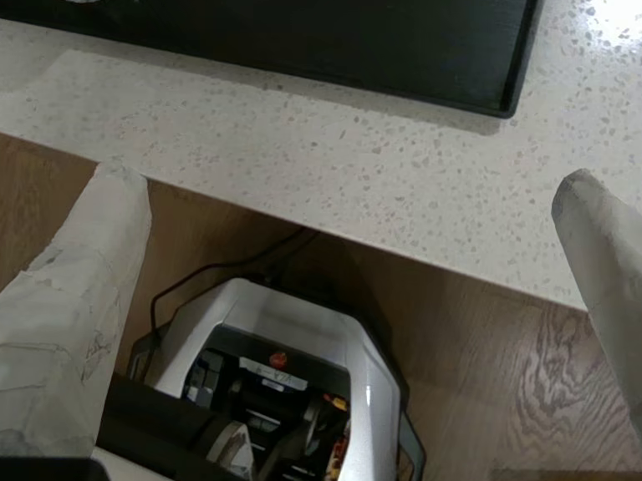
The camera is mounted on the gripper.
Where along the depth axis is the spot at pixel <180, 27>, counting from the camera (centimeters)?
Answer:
31 cm
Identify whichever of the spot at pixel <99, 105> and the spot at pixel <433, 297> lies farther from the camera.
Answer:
the spot at pixel <433, 297>
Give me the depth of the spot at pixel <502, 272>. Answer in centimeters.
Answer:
29 cm
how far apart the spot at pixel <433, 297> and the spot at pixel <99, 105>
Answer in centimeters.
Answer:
90 cm
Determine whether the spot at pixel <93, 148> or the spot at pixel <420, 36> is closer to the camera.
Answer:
the spot at pixel <420, 36>
